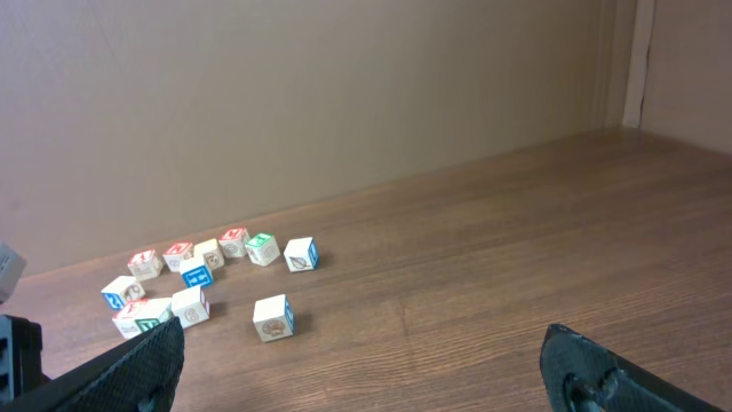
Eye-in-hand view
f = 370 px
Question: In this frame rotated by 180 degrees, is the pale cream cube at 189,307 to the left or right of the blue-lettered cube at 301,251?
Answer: Right.

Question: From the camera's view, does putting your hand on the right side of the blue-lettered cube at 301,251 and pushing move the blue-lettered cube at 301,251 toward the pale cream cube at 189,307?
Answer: Yes.

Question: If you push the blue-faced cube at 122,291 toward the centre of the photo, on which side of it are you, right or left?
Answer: Left.

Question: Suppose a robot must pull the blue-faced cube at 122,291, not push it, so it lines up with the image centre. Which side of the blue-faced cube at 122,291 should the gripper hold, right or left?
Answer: Right.

